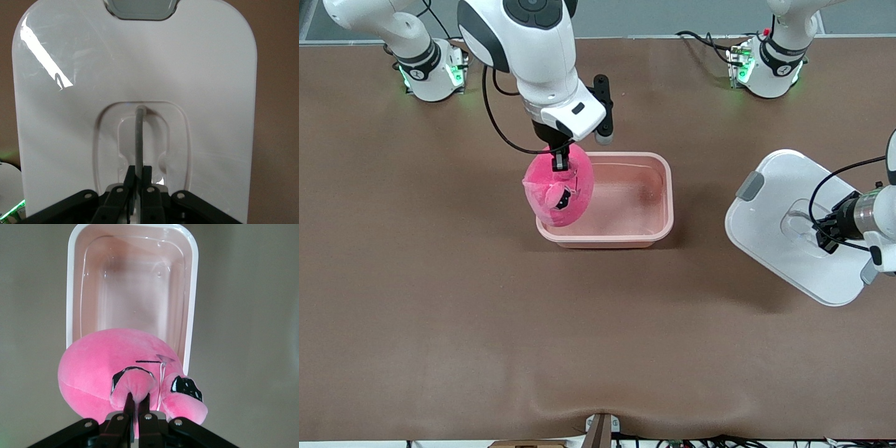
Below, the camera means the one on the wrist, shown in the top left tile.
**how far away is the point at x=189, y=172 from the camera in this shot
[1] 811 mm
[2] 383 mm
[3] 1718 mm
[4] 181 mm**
[4] 181 mm

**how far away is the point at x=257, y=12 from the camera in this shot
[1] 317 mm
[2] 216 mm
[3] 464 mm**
[1] 317 mm

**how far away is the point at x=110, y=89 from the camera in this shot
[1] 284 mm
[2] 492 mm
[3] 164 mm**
[3] 164 mm

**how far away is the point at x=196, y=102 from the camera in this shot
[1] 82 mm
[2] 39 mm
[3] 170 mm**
[3] 170 mm

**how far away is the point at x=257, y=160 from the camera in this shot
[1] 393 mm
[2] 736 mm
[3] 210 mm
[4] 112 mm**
[1] 393 mm

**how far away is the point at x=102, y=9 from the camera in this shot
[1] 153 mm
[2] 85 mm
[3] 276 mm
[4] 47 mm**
[1] 153 mm

